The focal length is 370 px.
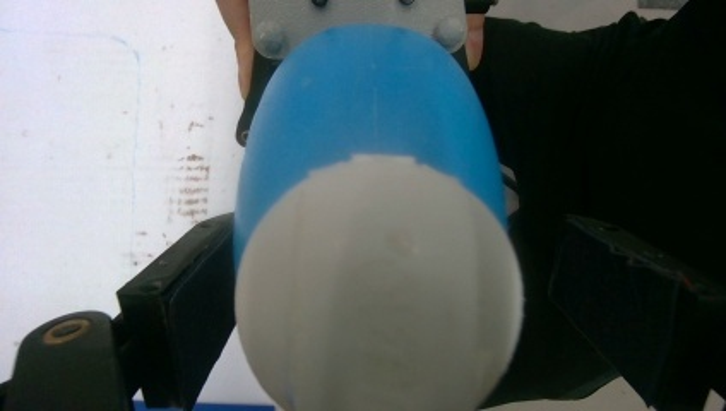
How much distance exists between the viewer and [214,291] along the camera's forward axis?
99 millimetres

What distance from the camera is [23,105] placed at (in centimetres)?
37.7

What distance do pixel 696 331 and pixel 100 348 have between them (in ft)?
0.38

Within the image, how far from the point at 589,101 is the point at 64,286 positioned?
2.008 ft

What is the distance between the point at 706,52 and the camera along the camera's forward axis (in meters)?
0.33

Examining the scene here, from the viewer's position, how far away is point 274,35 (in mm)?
70

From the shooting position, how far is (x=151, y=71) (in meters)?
0.38

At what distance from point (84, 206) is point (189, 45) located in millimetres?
198

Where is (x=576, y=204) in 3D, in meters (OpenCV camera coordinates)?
(0.251, -0.001, 0.431)

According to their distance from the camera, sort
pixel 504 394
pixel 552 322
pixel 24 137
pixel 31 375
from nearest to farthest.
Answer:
pixel 31 375, pixel 24 137, pixel 552 322, pixel 504 394

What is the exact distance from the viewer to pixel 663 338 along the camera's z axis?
0.253ft

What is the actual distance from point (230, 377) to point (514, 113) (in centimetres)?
45.9

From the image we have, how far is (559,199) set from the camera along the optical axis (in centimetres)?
44.5

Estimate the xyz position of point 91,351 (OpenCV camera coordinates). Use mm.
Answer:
(-51, 28, 69)

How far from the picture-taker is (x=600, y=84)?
0.43 meters

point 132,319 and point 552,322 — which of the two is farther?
point 552,322

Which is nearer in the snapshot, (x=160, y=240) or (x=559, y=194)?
(x=160, y=240)
